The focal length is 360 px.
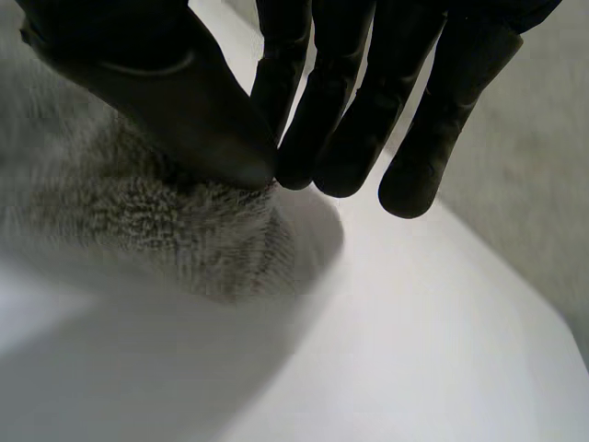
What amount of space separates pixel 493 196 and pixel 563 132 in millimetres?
135

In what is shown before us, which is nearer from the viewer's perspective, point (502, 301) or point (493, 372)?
point (493, 372)

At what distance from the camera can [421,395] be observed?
0.228 meters

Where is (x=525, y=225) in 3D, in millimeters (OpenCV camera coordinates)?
(391, 12, 602)

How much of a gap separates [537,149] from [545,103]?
0.070m

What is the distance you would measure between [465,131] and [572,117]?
0.147 m

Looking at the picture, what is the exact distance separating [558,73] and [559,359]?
0.406m

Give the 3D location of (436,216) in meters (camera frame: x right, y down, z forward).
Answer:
(0.230, -0.002, 0.572)

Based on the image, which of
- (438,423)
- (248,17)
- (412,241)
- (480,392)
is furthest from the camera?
(248,17)

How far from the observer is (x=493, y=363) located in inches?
12.58

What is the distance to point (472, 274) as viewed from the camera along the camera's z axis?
1.517ft

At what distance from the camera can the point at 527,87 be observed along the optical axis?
55.5cm

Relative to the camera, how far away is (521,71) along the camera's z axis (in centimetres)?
55.3

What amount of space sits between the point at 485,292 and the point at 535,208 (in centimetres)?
24.0

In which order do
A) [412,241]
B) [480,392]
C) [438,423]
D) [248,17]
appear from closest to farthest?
[438,423]
[480,392]
[412,241]
[248,17]

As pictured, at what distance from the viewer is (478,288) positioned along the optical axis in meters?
0.438

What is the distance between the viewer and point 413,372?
0.788 feet

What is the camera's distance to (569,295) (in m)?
0.597

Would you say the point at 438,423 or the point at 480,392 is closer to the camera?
the point at 438,423

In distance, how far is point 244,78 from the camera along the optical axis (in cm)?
47.9

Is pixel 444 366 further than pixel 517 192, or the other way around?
pixel 517 192

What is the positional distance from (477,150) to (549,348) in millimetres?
320

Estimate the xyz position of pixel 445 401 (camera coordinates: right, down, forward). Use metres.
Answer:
(0.102, 0.121, 0.237)
